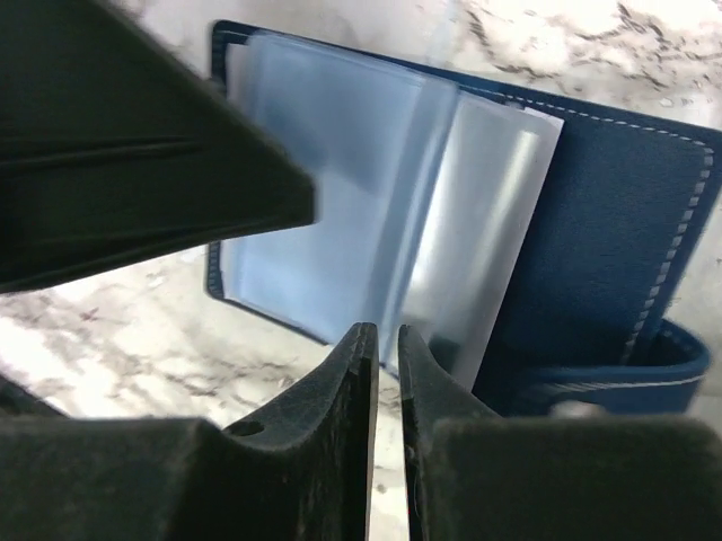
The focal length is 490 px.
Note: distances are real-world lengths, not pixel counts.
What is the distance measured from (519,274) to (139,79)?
0.109 meters

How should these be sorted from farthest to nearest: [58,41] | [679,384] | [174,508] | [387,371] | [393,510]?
[393,510]
[387,371]
[679,384]
[58,41]
[174,508]

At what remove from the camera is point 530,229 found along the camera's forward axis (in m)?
0.139

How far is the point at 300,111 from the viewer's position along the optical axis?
0.157m

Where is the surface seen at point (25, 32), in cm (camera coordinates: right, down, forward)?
(-5.9, -4.2, 9.1)

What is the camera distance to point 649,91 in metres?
0.121

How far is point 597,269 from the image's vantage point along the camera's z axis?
0.135 meters

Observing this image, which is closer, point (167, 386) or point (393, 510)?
point (393, 510)

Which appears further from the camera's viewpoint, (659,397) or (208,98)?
(659,397)

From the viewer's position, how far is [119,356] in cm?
25.8

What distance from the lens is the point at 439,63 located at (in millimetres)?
145

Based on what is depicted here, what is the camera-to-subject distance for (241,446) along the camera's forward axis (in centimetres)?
4.2

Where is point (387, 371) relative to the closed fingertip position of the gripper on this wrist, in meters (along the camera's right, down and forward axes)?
(0.001, 0.016, 0.025)

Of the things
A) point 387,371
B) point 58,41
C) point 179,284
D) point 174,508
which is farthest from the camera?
point 179,284

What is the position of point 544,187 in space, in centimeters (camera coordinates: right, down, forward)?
(5.2, -2.4, 13.5)

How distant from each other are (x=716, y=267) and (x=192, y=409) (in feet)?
0.733

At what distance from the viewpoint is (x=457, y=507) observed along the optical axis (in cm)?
3.0

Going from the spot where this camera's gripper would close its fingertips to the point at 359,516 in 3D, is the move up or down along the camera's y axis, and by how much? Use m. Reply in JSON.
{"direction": "down", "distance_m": 0.034}

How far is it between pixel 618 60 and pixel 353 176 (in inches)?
3.20

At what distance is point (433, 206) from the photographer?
0.145m

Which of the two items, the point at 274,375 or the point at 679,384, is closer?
the point at 679,384

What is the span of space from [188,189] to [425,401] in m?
0.072

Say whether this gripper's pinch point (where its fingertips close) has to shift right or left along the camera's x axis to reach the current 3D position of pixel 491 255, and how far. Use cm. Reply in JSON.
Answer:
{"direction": "right", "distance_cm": 3.0}

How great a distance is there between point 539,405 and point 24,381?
0.997ft

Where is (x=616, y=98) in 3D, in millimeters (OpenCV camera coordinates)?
(68, -46, 125)

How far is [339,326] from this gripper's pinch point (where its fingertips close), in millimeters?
30

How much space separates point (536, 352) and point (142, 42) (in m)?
0.130
